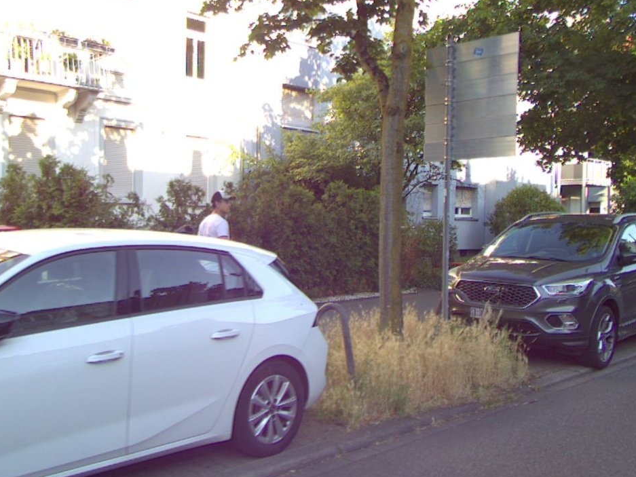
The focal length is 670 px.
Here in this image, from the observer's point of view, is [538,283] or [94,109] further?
[94,109]

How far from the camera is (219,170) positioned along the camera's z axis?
20.1 m

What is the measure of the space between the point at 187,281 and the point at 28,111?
41.5 feet

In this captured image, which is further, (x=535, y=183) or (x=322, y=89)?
(x=535, y=183)

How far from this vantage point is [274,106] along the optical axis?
21.6 meters

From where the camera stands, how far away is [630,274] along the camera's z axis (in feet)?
28.3

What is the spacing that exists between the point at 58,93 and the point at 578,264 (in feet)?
41.6

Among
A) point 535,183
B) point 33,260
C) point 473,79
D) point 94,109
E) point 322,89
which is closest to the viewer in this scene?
point 33,260

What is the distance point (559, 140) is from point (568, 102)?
7.15ft

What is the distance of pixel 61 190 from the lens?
11.1 m

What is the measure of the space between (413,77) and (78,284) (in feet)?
13.2

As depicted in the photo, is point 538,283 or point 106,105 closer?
point 538,283

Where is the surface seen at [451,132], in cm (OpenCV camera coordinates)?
(138, -109, 749)

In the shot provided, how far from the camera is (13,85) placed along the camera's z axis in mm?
14389

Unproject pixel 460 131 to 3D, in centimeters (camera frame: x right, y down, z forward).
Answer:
(146, -108, 745)

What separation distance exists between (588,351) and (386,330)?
267 cm

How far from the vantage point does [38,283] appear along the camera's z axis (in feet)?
15.2

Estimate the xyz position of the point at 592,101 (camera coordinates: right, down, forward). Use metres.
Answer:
(6.59, -3.25, 17.87)

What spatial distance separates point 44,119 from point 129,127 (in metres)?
2.51

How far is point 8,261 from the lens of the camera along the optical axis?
10.9ft

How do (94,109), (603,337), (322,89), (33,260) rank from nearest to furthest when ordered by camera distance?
(33,260) < (603,337) < (94,109) < (322,89)

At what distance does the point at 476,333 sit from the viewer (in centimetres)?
649

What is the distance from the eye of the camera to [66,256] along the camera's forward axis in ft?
11.4
